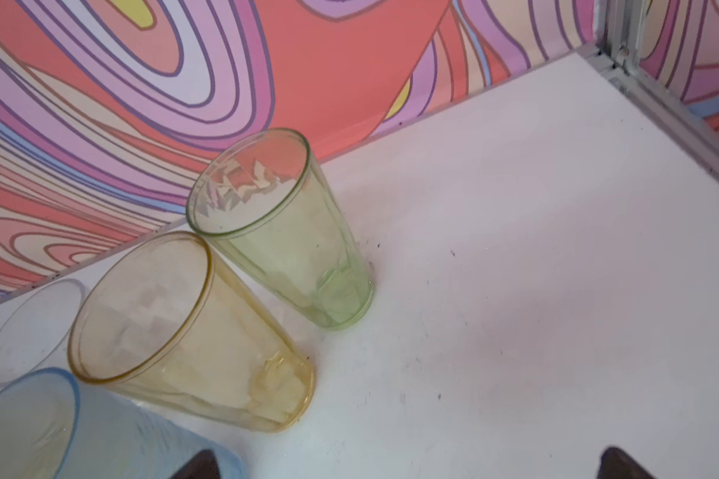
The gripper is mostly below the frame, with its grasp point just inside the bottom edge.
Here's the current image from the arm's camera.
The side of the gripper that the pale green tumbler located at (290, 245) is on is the left.
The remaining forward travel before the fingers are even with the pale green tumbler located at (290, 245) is 15cm.
